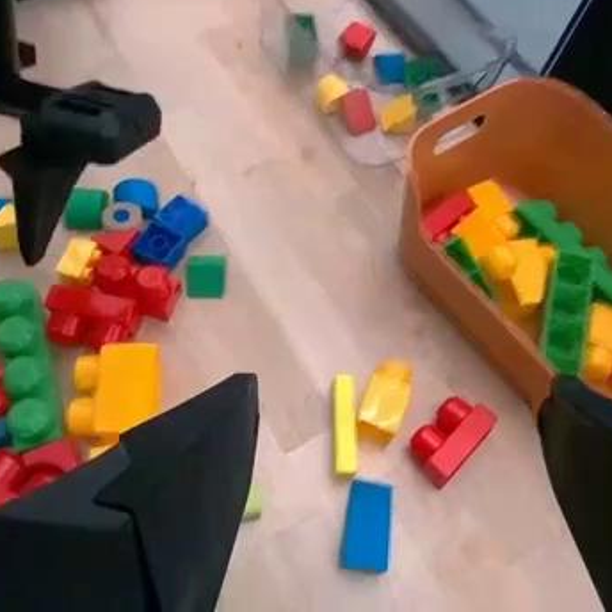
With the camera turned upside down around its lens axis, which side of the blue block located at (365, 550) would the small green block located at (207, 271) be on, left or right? right
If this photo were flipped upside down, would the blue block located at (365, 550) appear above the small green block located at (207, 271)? yes
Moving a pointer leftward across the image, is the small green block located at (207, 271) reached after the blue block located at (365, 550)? yes
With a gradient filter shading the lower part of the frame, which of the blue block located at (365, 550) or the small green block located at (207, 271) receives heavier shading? the blue block
